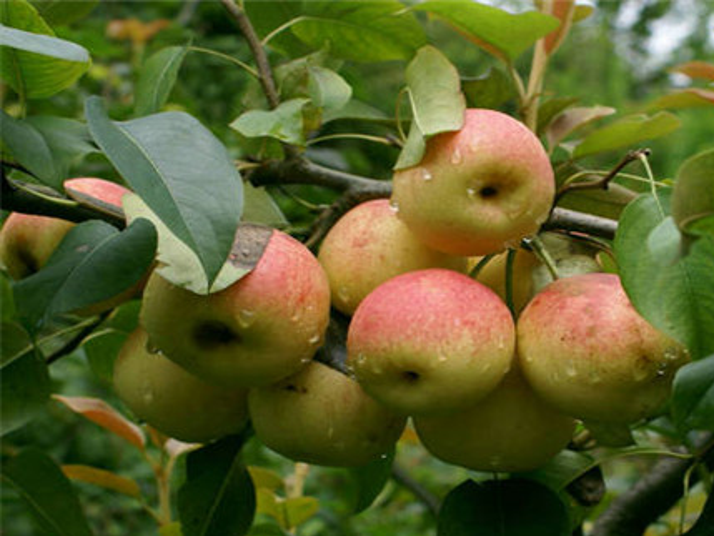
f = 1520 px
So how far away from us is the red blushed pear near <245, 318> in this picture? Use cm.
It's about 59.2 cm away.

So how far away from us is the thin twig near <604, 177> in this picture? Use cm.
It's about 65.3 cm away.

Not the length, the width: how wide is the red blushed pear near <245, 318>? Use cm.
7.2 cm wide.

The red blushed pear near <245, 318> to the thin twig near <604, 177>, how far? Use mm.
My estimate is 168 mm.

